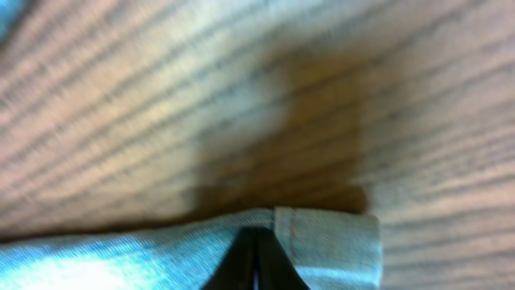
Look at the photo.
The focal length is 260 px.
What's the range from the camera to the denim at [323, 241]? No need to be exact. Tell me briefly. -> 9 cm.
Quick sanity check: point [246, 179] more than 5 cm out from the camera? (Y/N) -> Y
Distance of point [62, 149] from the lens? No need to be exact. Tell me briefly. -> That's 10 cm.
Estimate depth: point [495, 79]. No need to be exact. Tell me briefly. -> 8 cm or so.
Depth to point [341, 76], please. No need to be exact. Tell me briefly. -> About 8 cm.
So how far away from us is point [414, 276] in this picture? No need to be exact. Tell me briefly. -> About 10 cm from the camera.
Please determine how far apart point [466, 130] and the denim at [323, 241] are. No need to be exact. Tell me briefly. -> It comes to 6 cm.
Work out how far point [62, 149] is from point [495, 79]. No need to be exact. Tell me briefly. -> Roughly 15 cm.
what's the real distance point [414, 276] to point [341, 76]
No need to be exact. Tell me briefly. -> Around 8 cm.
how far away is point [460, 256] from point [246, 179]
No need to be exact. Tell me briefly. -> I'd say 8 cm.
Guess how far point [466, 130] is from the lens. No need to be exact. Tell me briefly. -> Close to 8 cm.
